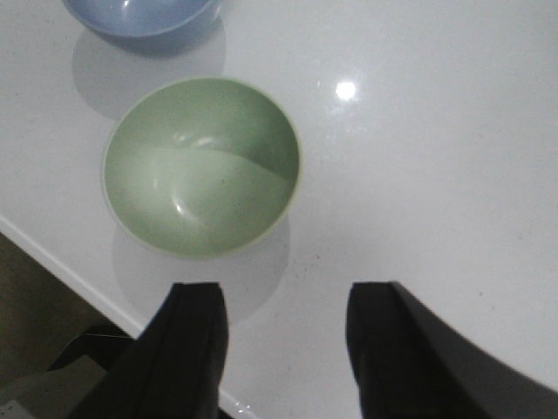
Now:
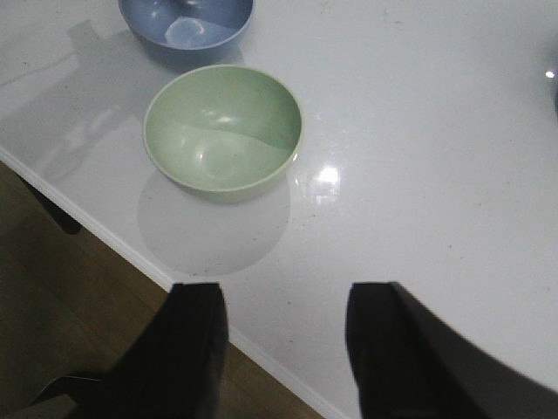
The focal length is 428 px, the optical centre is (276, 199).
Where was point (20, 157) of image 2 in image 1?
out of view
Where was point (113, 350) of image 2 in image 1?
hidden
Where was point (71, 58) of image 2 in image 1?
[16, 54]
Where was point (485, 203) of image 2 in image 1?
[526, 234]
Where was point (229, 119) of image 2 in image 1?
[210, 139]
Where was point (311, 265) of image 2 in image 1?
[316, 323]
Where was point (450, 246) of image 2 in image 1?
[481, 293]
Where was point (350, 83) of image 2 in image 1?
[362, 70]
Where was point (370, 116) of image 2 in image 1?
[386, 117]
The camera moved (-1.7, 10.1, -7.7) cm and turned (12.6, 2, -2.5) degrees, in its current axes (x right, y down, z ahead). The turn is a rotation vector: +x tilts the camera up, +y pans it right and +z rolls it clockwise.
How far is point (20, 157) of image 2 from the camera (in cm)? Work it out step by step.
Match in image 1: out of view, so can't triangulate
Depth by eye ≈ 41.1 cm
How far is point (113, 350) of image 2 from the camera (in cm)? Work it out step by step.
Match in image 1: hidden, so can't triangulate
Depth by eye ≈ 105.8 cm
